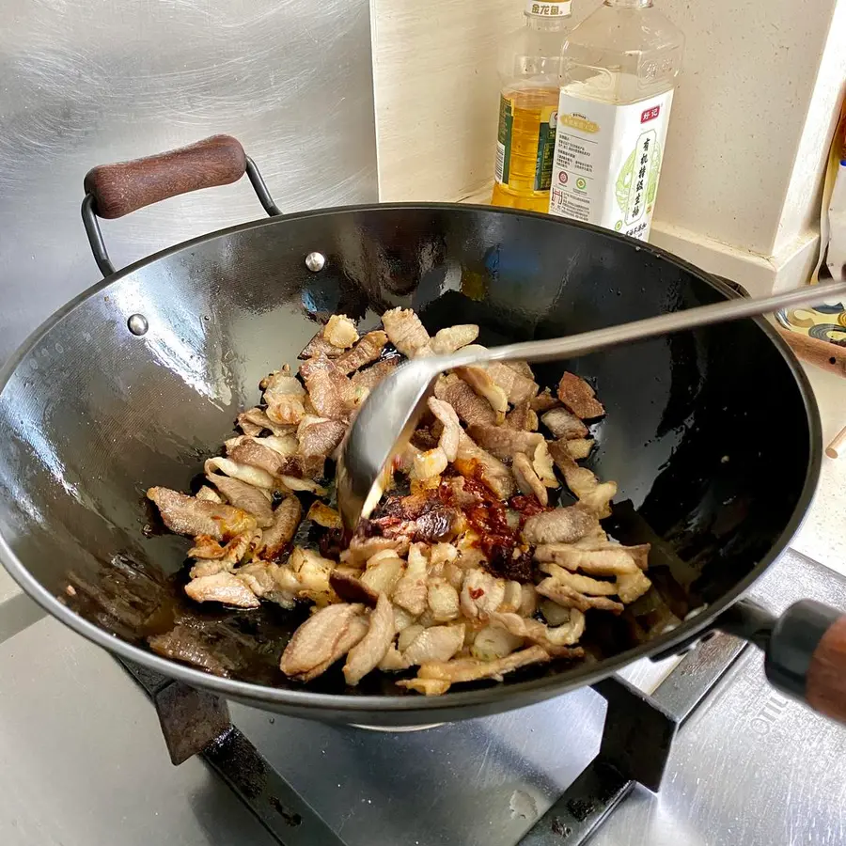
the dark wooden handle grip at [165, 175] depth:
27 in.
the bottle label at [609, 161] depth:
31 in.
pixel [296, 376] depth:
30 in.
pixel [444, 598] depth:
25 in.
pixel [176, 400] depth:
28 in.
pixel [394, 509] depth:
27 in.
